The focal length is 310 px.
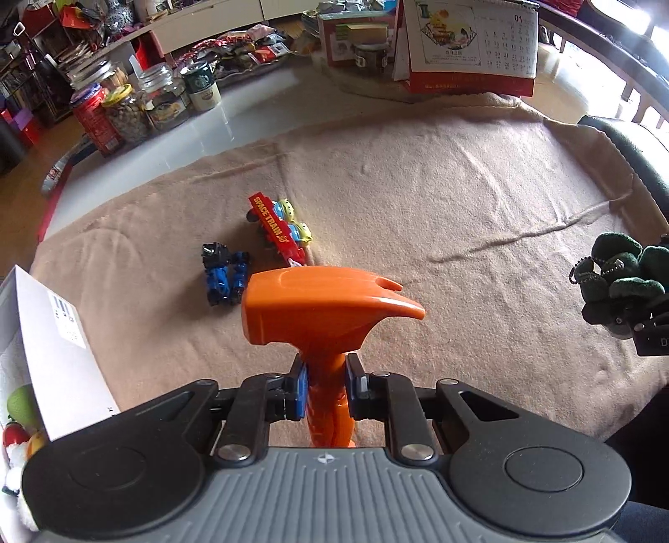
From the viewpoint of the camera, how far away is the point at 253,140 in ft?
1.405

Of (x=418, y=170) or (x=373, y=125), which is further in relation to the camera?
(x=373, y=125)

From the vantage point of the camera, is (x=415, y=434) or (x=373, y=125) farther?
(x=373, y=125)

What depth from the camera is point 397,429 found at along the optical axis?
0.228ft

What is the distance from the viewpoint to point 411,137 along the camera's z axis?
39.1 cm

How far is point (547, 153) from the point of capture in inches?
14.46

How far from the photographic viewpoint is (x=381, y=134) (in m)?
0.399

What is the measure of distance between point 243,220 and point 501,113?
440 millimetres

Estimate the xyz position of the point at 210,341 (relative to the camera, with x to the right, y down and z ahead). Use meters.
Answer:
(-0.115, 0.050, 0.288)

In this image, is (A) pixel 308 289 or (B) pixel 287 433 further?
(B) pixel 287 433

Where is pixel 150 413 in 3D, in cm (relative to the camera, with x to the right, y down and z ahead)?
(-4.9, 3.4, 7.2)

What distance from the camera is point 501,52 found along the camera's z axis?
1.042 feet

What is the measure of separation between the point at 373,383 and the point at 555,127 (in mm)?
572

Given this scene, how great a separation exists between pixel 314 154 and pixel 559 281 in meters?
0.342

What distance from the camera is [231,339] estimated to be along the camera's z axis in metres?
0.287

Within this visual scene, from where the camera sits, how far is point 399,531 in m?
0.039

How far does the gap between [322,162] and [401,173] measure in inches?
4.02

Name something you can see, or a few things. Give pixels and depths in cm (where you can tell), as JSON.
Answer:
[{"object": "small blue vehicle", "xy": [225, 275], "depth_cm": 28.6}, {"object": "worktop", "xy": [234, 125], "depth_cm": 45.6}, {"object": "white container", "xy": [50, 334]}, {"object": "orange toy hammer", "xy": [330, 309], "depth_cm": 11.9}, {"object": "printed box", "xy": [337, 47], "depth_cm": 41.8}]
